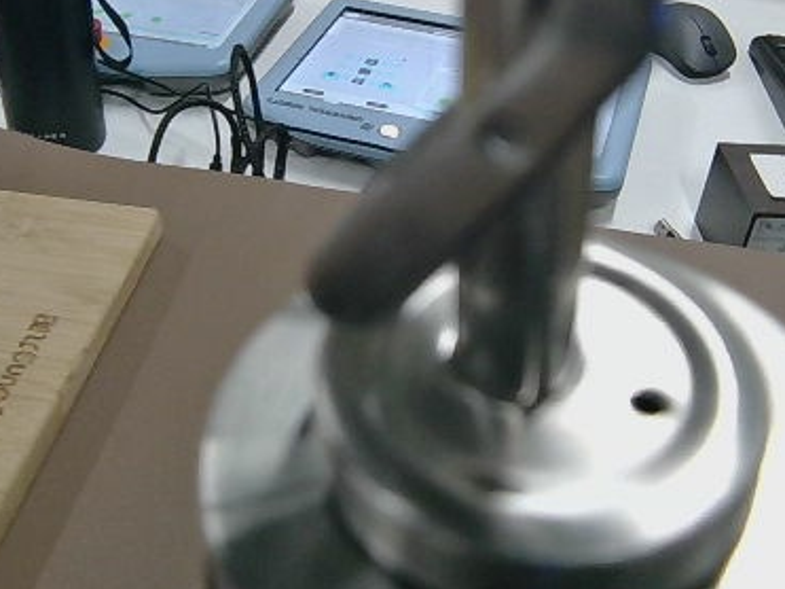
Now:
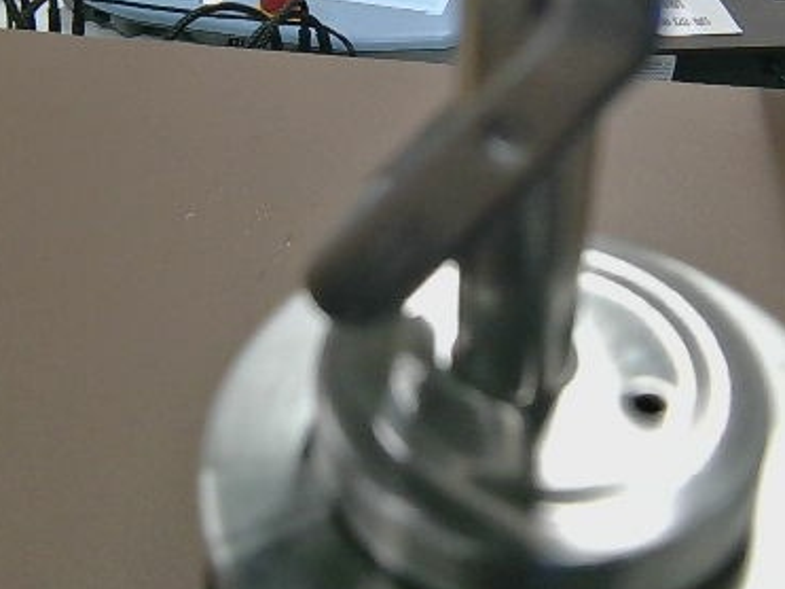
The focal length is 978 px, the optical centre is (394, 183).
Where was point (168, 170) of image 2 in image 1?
hidden
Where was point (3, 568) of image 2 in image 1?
out of view
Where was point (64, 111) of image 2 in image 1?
hidden
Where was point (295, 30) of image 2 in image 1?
hidden
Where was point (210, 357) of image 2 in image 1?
hidden
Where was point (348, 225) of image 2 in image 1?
moved
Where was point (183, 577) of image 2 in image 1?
out of view
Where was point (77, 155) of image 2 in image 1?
hidden
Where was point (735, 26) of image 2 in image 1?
out of view
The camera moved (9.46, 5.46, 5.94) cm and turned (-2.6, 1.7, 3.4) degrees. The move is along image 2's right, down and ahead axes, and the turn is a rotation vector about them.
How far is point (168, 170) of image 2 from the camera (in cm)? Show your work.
Same point in image 1: hidden, so can't triangulate
Estimated depth ≈ 40.8 cm
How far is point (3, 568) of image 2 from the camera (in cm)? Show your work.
Same point in image 1: out of view, so can't triangulate
Estimated depth ≈ 26.9 cm
